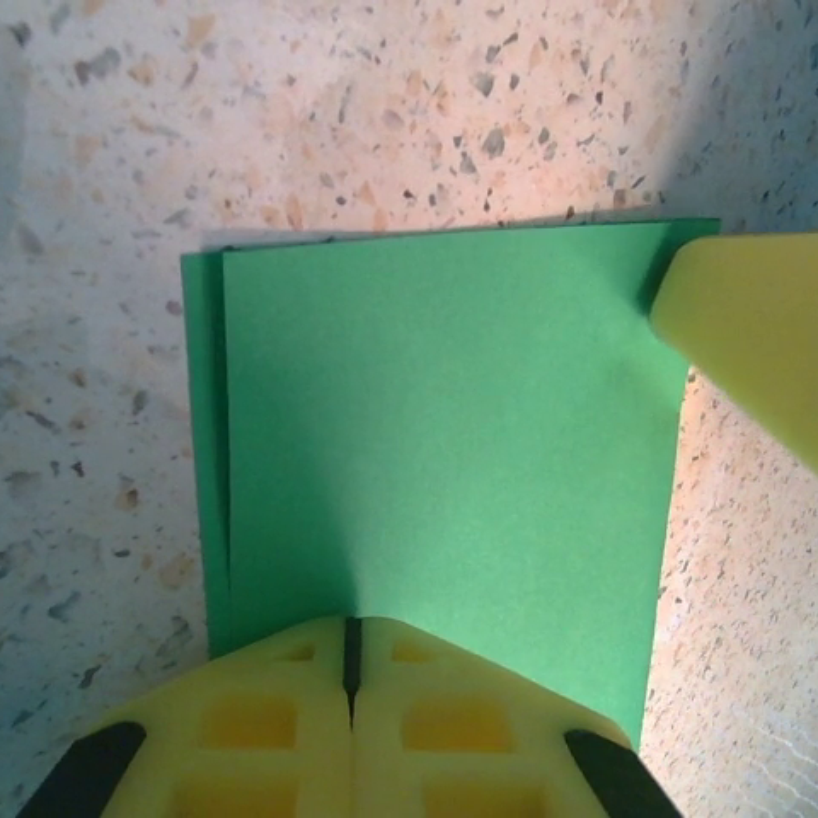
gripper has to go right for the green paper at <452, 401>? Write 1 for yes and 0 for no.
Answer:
1
